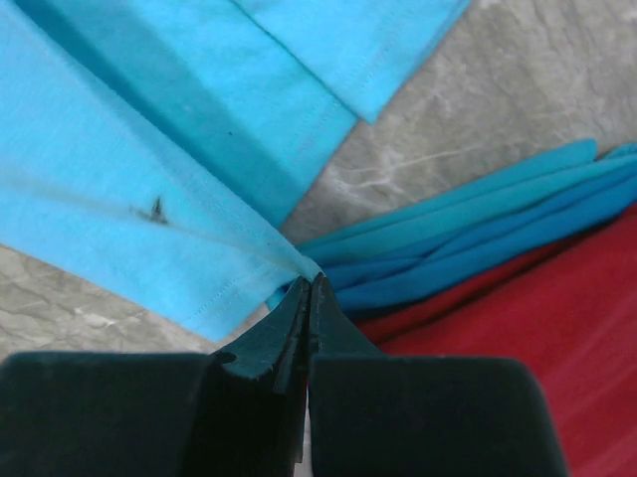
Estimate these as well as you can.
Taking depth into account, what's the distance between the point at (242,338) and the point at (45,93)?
4.5 inches.
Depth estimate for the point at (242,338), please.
3.5 inches.
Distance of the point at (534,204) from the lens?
7.2 inches.
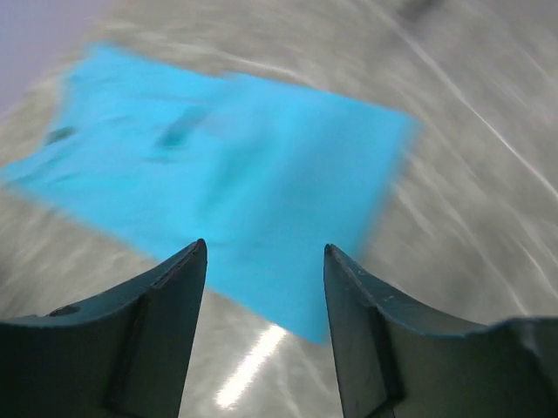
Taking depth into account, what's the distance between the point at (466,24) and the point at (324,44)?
5.7 inches.
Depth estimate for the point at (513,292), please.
10.9 inches.
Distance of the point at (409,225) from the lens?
12.1 inches.
